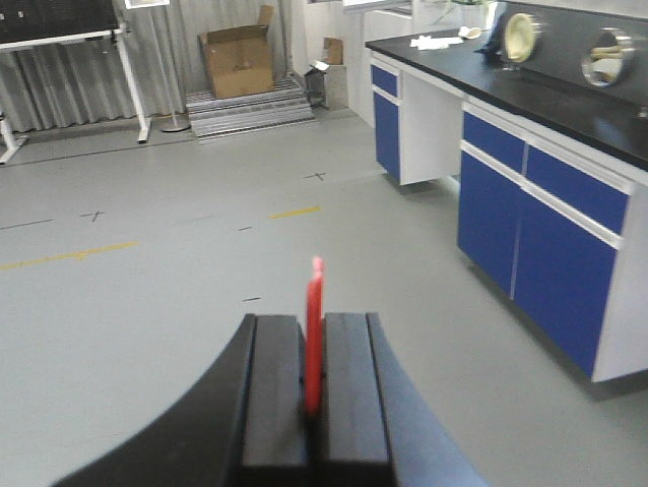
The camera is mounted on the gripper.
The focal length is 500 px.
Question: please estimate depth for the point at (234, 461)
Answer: 73 mm

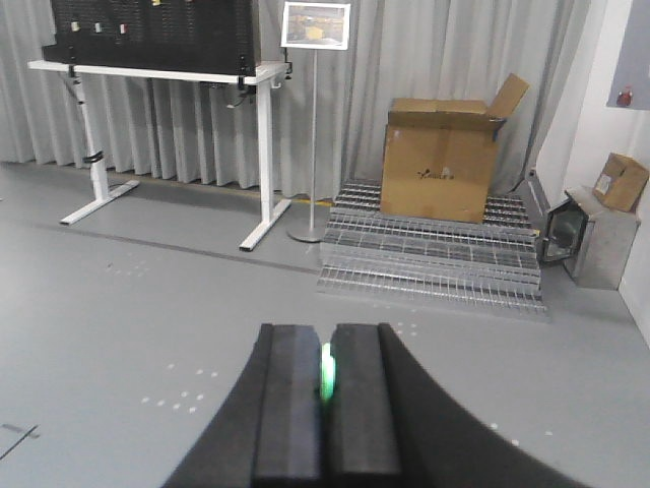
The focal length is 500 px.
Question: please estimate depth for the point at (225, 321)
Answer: 1935 mm

